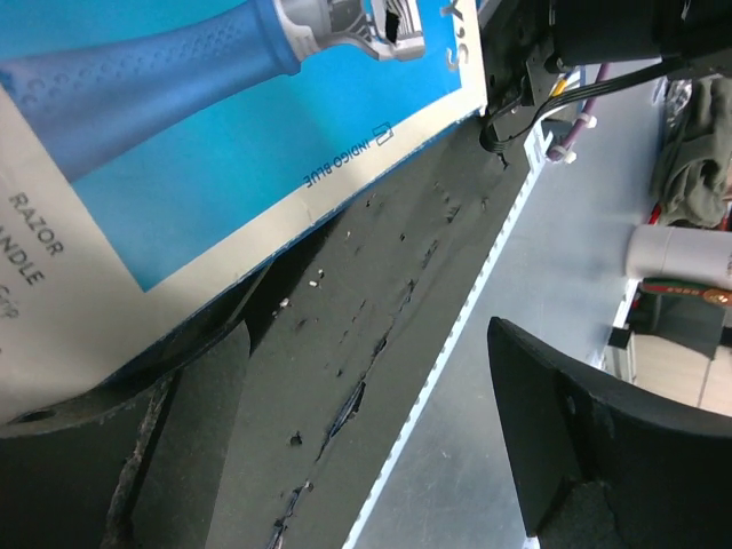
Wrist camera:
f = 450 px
Query: How far back from the blue razor box at (230, 148) is the spot at pixel (237, 458) along the optical axis? Answer in a sentence.
Result: The range offset of the spot at pixel (237, 458) beyond the blue razor box at (230, 148) is 5.7 cm.
Query: Which object has the greater depth, the spot at pixel (694, 260) or the spot at pixel (561, 484)? Answer in a sentence.
Result: In this photo, of the spot at pixel (694, 260) and the spot at pixel (561, 484), the more distant one is the spot at pixel (694, 260).
Query: The spot at pixel (390, 50) or the spot at pixel (487, 252), farther from camera? Answer in a sentence.
Result: Comparing the spot at pixel (390, 50) with the spot at pixel (487, 252), the object at greater depth is the spot at pixel (487, 252).
Query: From the camera, how far is the spot at pixel (128, 191)? Answer in a sentence.
Result: Looking through the camera, the spot at pixel (128, 191) is about 8.9 cm away.
Query: Find the distance between the spot at pixel (121, 300) and the camera. Answer in a sentence.
Result: Seen from the camera, the spot at pixel (121, 300) lies at a depth of 9.2 cm.
